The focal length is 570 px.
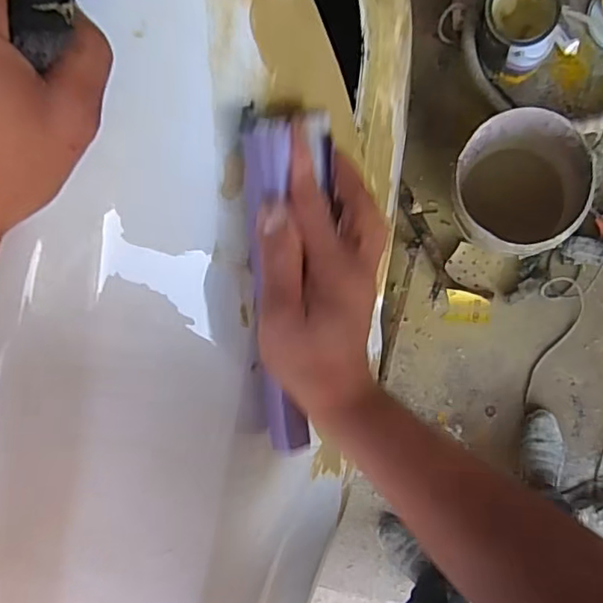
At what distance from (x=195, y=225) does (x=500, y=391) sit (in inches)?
42.51

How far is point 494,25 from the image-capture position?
1.225m

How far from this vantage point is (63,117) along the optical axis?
27.6 cm

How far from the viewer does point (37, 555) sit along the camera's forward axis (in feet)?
1.188

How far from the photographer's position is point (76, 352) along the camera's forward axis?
1.160ft

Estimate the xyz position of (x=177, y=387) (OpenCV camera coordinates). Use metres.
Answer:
(-0.079, 0.061, 0.390)

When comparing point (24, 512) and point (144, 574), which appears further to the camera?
point (144, 574)

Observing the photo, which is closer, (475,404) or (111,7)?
(111,7)

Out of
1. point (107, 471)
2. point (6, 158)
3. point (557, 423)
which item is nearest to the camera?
point (6, 158)

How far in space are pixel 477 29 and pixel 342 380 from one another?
119.1 cm

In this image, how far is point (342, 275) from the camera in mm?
361

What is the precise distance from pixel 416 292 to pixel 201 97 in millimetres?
1029

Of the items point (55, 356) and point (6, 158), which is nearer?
point (6, 158)

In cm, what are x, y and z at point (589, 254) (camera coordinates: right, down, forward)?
(64.2, -10.1, 119.0)

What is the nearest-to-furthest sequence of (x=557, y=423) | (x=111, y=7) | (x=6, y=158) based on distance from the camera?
(x=6, y=158) < (x=111, y=7) < (x=557, y=423)

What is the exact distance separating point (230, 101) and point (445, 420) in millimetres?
1092

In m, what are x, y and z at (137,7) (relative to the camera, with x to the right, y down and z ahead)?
(-0.080, -0.149, 0.337)

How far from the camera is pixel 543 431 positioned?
1200mm

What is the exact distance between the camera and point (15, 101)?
10.14 inches

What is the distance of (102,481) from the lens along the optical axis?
14.89 inches

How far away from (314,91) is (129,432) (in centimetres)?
26.2

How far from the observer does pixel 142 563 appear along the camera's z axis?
407 millimetres

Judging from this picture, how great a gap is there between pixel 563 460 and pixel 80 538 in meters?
1.124
